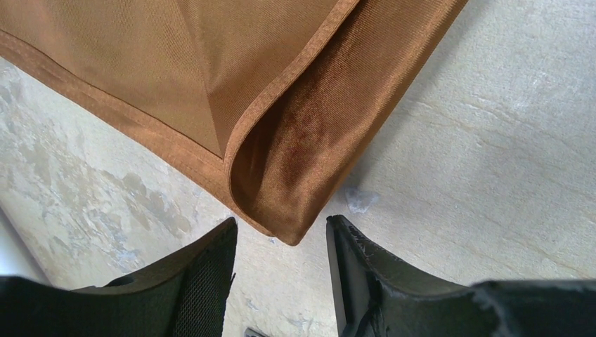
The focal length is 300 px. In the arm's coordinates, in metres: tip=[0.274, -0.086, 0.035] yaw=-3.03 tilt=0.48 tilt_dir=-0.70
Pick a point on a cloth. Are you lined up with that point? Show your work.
Cloth: pixel (253, 87)
Where the gripper would land: (286, 222)
Offset right in the image ≈ -0.019 m
Offset up in the image ≈ 0.062 m
Image right, in the arm's axes = (cos(yaw), sin(yaw)) = (cos(-3.03), sin(-3.03)) = (-0.994, -0.111)
Image up, in the arm's axes = (-sin(yaw), cos(yaw)) = (0.111, -0.994)
Move = offset right * image right + offset up * image up = -0.019 * (-0.994, -0.111) + 0.062 * (0.111, -0.994) = (0.026, -0.060) m
Goal = tip + move = (0.274, -0.086) + (0.026, -0.060) = (0.300, -0.146) m
Distance to move = sqrt(0.026^2 + (-0.060)^2) = 0.065 m
Lined up (within 0.02 m)? 0.065 >= 0.02, so no
